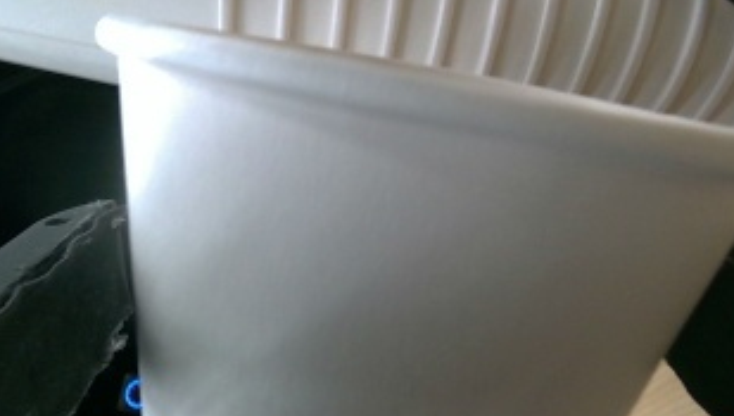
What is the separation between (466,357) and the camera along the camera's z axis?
6.0 cm

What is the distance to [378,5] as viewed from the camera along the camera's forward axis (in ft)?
0.46

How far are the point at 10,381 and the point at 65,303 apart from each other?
0.01m

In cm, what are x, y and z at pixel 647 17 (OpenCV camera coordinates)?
(7.6, -5.2, 14.3)

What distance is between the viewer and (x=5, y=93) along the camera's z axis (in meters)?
1.38

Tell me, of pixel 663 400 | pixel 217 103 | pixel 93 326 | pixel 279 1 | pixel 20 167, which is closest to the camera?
pixel 217 103

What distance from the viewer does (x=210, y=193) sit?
54 millimetres

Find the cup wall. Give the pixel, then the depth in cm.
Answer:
[400, 298], 5.6 cm

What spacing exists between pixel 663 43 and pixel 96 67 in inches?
6.59

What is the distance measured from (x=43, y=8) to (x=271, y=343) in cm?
13.9

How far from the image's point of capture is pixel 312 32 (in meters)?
0.14

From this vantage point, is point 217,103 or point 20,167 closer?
point 217,103

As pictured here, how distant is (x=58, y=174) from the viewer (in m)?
1.46

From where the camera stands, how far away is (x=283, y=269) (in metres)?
0.06

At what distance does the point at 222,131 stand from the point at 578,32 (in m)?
0.13

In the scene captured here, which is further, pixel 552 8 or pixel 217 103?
pixel 552 8

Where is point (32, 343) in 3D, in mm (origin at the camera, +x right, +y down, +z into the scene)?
(-40, 16, 60)

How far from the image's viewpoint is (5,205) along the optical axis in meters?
1.36
